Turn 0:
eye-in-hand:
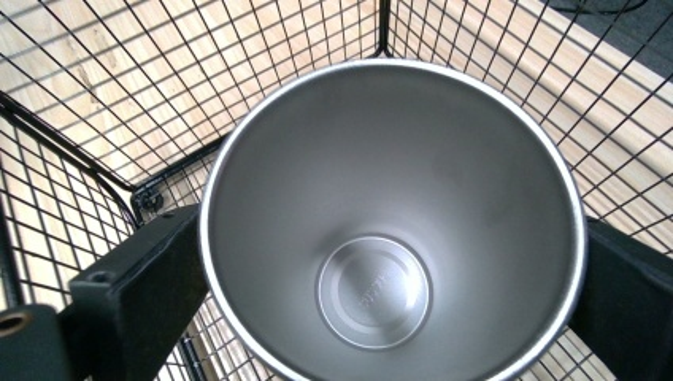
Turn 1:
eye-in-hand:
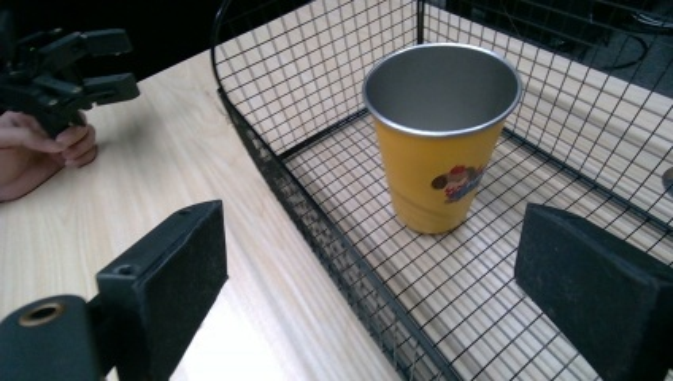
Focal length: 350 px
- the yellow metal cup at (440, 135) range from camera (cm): 17
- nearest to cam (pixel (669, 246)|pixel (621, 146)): pixel (669, 246)
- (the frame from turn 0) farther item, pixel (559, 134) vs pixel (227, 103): pixel (227, 103)
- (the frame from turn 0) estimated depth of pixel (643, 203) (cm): 19
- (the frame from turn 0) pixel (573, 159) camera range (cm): 21
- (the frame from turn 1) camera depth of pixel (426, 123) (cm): 26
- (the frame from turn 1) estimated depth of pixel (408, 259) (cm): 26
